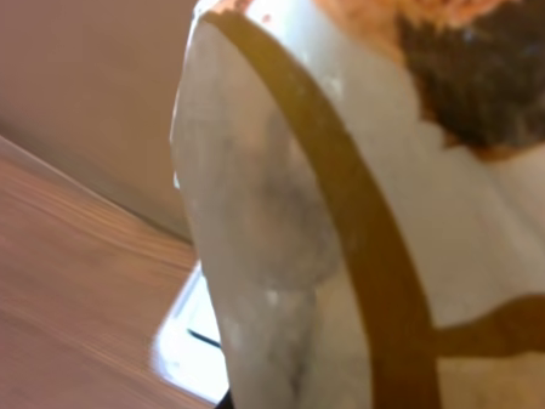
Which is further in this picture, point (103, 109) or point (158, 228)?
point (158, 228)

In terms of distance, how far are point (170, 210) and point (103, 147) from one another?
0.363 ft

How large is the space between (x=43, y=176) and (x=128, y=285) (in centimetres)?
23.3

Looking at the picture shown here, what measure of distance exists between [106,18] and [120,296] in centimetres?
29.3

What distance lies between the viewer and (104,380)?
40.8 centimetres

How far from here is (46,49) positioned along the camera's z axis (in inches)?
17.13

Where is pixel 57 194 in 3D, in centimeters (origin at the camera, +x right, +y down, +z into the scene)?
(-29.3, -1.4, 57.0)

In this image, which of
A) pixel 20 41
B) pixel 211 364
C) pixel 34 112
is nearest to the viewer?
pixel 211 364

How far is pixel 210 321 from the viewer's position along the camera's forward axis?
1.250 feet

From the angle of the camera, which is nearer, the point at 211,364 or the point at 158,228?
the point at 211,364

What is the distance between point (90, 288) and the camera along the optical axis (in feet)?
1.563

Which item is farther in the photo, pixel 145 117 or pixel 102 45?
pixel 145 117

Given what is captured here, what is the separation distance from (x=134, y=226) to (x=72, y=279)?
0.321 ft

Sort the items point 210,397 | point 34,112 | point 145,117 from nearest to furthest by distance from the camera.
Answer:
point 210,397
point 145,117
point 34,112

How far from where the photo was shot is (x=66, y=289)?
474mm

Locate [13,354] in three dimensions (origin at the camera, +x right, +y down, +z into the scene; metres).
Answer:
(-0.257, 0.151, 0.421)

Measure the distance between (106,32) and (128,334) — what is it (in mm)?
306

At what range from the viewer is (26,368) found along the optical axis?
0.412 metres

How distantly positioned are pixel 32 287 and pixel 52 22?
0.286 m

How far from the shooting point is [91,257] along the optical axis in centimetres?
50.5

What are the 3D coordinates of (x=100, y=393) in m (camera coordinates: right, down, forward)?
(-0.166, 0.184, 0.400)

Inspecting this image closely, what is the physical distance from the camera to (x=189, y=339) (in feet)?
1.225

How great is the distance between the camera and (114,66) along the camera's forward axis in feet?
1.302
